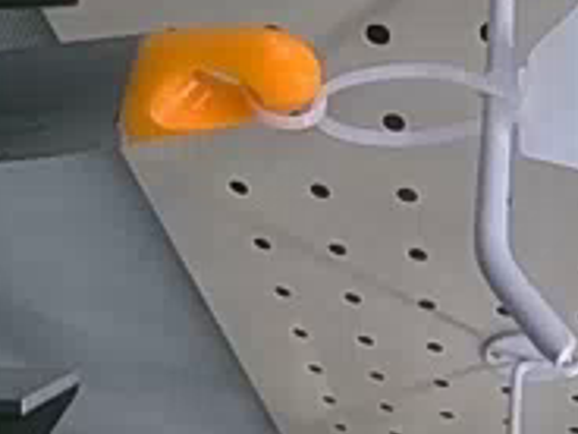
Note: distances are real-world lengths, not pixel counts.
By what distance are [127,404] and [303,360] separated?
0.746ft

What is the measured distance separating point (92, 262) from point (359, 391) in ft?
0.481

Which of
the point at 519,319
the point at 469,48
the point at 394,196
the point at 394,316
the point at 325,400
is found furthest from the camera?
the point at 325,400

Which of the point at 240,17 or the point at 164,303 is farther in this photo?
the point at 164,303

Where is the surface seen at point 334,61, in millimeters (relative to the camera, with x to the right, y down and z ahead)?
(13, -41, 180)

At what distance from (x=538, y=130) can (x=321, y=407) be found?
26.9 centimetres

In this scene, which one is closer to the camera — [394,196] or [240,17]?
[240,17]

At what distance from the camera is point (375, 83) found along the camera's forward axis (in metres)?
0.182

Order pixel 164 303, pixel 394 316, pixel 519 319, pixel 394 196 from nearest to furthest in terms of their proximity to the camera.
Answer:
pixel 519 319 < pixel 394 196 < pixel 394 316 < pixel 164 303

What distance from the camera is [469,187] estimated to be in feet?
0.654

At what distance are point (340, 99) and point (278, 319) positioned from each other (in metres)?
0.127

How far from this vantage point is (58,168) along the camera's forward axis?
303mm

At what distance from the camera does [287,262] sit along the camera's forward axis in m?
0.256

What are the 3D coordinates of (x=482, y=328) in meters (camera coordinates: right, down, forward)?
(0.073, 0.042, 0.252)

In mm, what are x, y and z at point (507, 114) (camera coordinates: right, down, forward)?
(32, -15, 95)

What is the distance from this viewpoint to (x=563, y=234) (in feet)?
0.660

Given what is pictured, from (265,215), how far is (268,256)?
2.3 centimetres

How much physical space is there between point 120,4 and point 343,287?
0.127 m

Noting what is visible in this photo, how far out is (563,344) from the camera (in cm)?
7.3

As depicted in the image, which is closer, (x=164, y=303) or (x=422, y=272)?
(x=422, y=272)

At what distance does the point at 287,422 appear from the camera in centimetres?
36.7

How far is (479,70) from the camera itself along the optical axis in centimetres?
16.8

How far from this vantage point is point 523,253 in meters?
0.213
